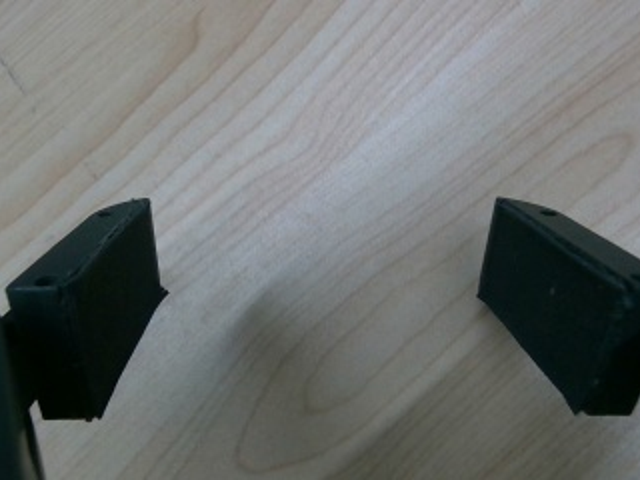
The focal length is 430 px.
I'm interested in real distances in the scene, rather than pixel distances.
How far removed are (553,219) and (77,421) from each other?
0.127m

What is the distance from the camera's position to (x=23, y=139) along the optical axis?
0.500 feet

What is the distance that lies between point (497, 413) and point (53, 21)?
0.690 ft

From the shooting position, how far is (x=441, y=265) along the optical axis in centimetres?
11.1

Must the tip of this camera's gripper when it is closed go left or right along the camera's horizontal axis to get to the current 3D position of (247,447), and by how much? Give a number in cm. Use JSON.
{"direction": "left", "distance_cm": 2.1}

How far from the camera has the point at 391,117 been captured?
5.00 inches

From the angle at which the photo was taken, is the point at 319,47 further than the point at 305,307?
Yes

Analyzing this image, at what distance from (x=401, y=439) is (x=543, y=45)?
11.3 centimetres

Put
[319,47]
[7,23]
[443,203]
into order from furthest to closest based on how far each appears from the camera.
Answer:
[7,23]
[319,47]
[443,203]

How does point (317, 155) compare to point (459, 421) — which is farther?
point (317, 155)

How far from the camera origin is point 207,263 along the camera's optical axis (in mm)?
123

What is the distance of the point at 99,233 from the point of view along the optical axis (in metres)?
0.081

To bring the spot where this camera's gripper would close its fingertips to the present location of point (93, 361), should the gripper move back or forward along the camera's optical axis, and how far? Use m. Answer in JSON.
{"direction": "back", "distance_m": 0.042}

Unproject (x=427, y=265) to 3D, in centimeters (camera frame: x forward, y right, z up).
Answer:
(11.2, 2.7, -0.6)

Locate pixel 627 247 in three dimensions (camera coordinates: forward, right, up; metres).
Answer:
(0.105, 0.072, -0.002)

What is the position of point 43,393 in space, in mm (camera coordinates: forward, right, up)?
(69, -46, -26)

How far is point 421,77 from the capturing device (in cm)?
12.9

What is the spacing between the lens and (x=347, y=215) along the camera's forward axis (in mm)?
120

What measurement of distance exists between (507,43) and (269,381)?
116mm

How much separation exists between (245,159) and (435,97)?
58mm

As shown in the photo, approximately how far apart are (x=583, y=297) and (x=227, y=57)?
4.98 inches

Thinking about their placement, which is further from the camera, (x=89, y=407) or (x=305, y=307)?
(x=305, y=307)

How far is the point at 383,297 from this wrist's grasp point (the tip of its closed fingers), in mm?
15

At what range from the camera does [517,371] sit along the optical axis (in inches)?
3.98

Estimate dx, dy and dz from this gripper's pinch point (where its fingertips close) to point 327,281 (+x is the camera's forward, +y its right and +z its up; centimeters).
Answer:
(0.2, -0.2, -0.4)

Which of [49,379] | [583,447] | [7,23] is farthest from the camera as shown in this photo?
[7,23]

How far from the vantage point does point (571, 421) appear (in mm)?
96
